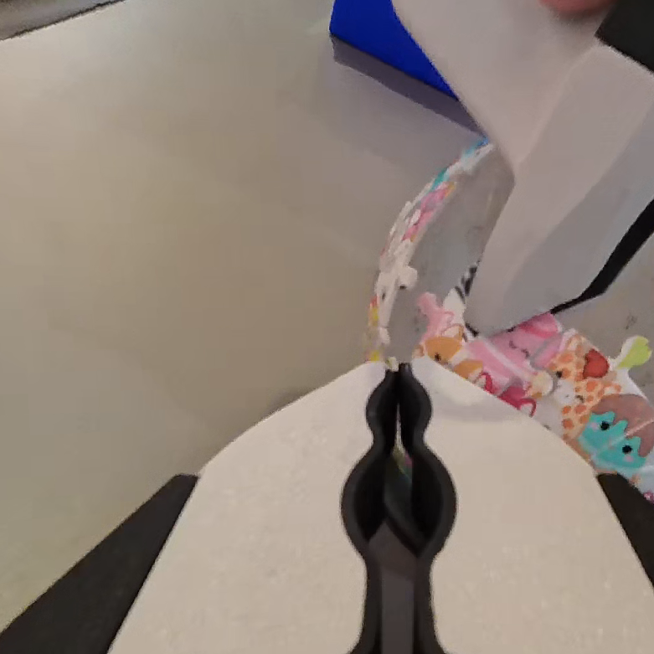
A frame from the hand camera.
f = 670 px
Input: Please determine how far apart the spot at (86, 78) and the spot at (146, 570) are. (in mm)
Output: 293 mm
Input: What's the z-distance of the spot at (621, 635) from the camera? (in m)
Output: 0.065 m
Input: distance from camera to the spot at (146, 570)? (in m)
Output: 0.080 m
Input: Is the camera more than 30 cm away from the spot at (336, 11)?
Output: Yes
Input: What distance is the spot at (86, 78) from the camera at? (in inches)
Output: 12.9 in
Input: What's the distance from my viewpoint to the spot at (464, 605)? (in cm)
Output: 7.1 cm
